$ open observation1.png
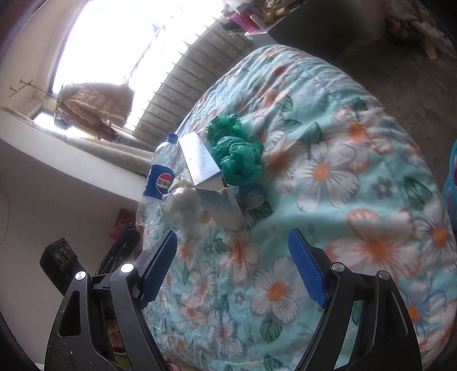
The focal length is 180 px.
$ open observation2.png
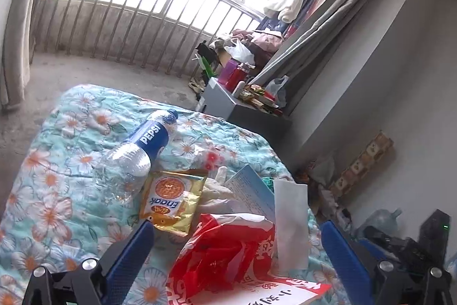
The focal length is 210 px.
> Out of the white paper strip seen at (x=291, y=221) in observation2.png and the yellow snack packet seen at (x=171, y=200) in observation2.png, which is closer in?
The yellow snack packet.
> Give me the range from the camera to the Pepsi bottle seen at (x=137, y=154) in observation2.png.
About 25.9 cm.
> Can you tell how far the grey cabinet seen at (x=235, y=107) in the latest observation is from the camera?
About 110.0 cm.
